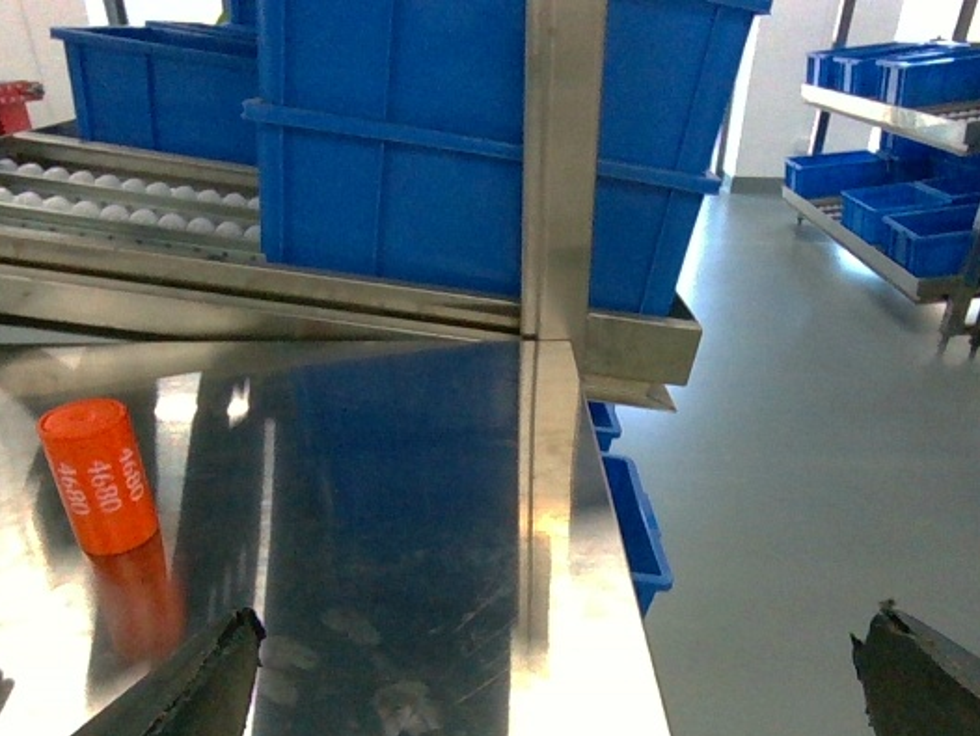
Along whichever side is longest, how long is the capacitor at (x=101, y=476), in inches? It's 3.7 inches long.
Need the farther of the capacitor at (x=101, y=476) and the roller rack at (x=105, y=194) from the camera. It's the roller rack.
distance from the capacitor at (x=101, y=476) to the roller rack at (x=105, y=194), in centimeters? About 78.1 centimeters apart.
